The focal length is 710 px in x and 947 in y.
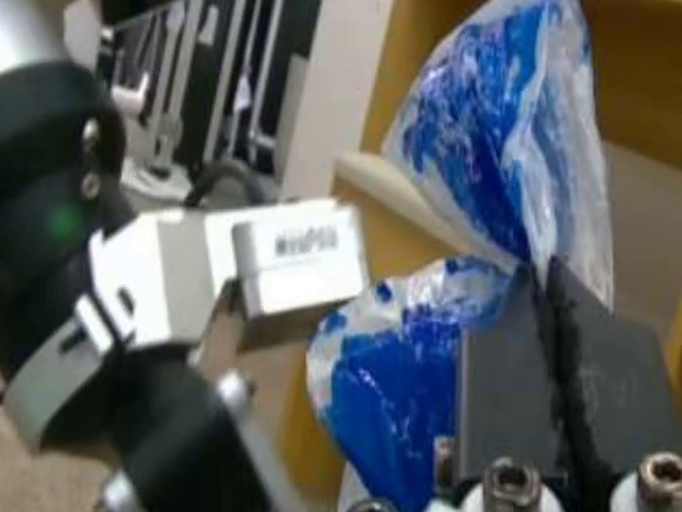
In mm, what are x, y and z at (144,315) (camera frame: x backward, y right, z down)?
(-184, -46, 11)

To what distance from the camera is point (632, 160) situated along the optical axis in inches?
49.94

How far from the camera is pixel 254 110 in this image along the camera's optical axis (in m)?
2.944

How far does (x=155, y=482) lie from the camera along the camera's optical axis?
0.601 ft

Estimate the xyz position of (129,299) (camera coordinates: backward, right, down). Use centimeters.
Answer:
(-18.5, -5.0, 0.8)

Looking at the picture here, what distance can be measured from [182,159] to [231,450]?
275.0cm

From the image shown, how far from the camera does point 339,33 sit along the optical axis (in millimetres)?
2180

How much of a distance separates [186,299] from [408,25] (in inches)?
42.68

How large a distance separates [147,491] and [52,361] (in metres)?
0.034

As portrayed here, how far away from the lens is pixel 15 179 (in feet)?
0.672

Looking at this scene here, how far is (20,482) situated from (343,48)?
4.783ft

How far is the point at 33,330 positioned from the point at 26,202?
0.026 metres

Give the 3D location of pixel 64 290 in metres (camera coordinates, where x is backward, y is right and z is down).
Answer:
(-0.195, -0.068, 0.007)

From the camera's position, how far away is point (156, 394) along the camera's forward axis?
0.616ft

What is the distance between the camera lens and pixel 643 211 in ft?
4.074

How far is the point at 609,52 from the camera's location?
1281 millimetres

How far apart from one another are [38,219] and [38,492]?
30.96 inches

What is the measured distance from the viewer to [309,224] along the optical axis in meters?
0.183
